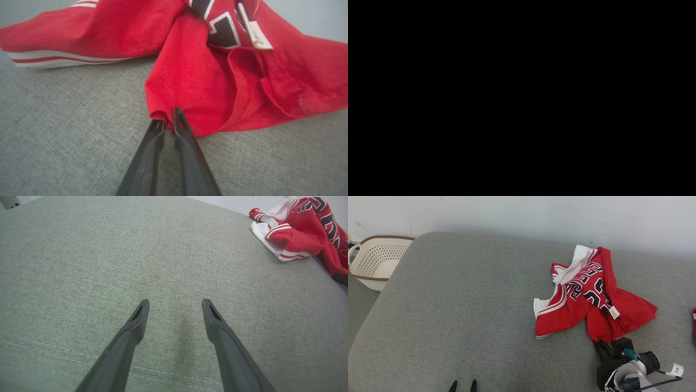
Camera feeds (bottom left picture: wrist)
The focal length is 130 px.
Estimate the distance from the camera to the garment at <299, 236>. The garment at <299, 236> appears at a camera distance of 18.7 cm.
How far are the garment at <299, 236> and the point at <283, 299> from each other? A straight line from the garment at <299, 236> to the point at <283, 299> would be 11.2 cm long.
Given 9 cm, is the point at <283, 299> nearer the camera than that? No.
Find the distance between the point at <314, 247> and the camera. The distance between the camera and the point at <314, 247> comes out to 18.2 cm.
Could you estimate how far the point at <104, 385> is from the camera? Measured from the camera, the point at <104, 385> is 5.3 cm away.
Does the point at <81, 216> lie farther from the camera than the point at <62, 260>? Yes.
